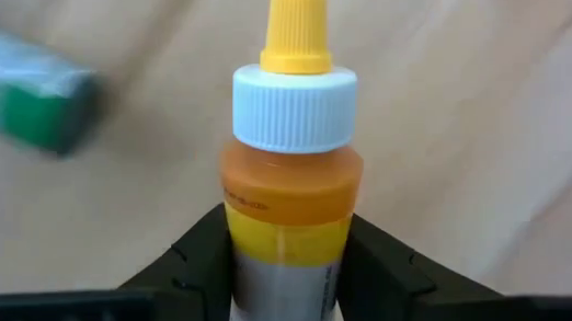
Which of the orange-yellow bottle at (289, 160) or the ribbed white cap at (292, 107) sits with a smaller gap to the image's lower border?
Answer: the orange-yellow bottle
In a coordinate system for this image where y increases upward, would the orange-yellow bottle at (289, 160) get a higher y value than the ribbed white cap at (292, 107)?
Answer: no
